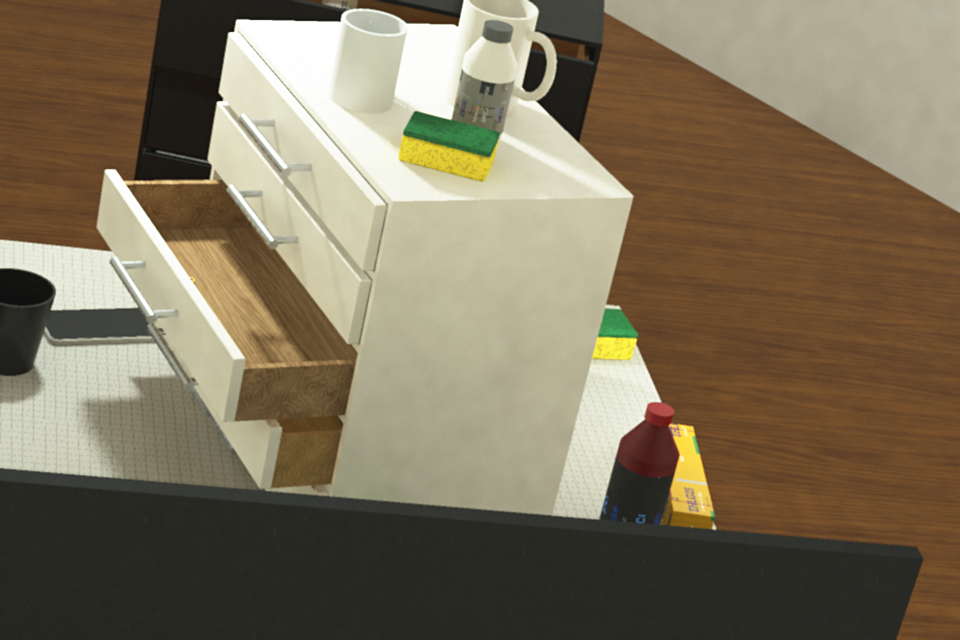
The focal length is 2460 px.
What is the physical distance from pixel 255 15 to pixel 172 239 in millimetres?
1022

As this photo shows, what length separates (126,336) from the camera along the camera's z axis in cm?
285.5

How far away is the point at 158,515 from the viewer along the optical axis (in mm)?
2085

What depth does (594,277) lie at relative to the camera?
2.498 m

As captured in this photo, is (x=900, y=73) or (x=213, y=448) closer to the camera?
(x=213, y=448)

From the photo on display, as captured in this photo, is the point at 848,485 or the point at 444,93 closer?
the point at 444,93

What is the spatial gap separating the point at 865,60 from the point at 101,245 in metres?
2.015

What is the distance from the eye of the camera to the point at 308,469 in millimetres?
2480

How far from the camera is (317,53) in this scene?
8.657 feet

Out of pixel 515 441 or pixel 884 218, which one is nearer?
pixel 515 441

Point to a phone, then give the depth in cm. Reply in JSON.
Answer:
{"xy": [97, 326], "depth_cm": 286.2}

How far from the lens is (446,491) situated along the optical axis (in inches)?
100.66

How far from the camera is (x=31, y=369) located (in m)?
2.761

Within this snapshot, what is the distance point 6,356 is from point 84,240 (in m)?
1.898

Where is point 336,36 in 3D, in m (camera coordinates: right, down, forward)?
(-0.157, -0.311, 2.694)

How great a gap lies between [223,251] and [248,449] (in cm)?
32.0

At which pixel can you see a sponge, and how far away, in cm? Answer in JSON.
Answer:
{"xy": [448, 146], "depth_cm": 241.4}

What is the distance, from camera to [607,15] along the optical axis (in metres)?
6.296

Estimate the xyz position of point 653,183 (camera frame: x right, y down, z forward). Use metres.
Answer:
(0.380, -0.299, 5.388)
